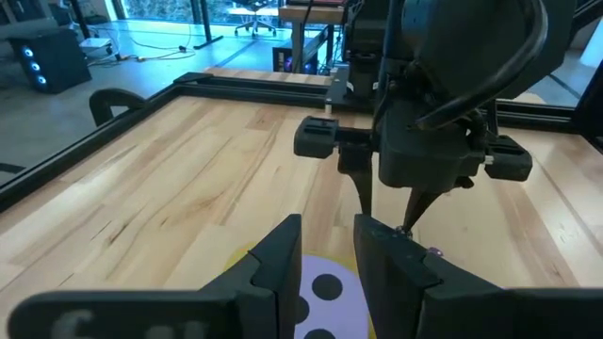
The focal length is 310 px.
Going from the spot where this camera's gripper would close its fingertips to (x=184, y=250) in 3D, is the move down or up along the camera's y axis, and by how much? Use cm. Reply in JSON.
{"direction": "down", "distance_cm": 5.6}

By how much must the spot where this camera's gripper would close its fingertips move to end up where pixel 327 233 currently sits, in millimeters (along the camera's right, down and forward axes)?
(15, 43, 204)

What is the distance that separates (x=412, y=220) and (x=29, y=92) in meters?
3.88

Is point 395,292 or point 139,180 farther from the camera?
point 139,180

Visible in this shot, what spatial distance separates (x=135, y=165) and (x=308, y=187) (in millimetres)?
239

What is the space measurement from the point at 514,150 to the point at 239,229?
25.4 cm

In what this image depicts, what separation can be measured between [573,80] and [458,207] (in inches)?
154.05

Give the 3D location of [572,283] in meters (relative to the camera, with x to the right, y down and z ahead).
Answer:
(0.236, 0.098, 0.265)

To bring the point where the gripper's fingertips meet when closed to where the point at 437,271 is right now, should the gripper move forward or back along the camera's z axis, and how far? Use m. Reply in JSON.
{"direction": "back", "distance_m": 0.045}

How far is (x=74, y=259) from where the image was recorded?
11.14 inches

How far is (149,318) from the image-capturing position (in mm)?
36

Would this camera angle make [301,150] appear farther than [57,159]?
No

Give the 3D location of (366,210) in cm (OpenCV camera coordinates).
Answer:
(5.9, 3.6, 28.7)

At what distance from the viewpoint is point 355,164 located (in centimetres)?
25.4

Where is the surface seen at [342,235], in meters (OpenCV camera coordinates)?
(0.040, 0.065, 0.311)

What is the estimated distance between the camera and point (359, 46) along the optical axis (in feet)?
1.57

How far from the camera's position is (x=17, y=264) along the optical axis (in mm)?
278

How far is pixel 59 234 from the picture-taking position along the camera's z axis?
12.17 inches

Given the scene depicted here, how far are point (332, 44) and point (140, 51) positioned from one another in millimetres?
2714

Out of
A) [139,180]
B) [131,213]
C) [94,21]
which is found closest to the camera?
[131,213]

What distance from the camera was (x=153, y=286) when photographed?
26.1cm

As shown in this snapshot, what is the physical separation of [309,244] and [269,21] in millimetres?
4912

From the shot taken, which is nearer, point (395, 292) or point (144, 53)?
point (395, 292)

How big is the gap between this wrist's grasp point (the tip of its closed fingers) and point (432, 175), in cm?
9.2

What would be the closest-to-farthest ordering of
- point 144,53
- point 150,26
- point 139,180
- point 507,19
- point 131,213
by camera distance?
point 507,19
point 131,213
point 139,180
point 144,53
point 150,26

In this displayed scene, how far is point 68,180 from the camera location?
0.38 metres

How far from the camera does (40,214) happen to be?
332 millimetres
